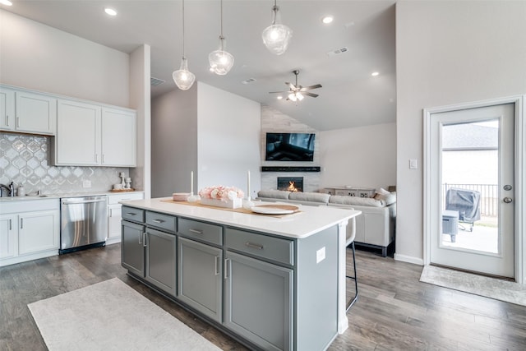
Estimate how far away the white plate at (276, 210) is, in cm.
195.0
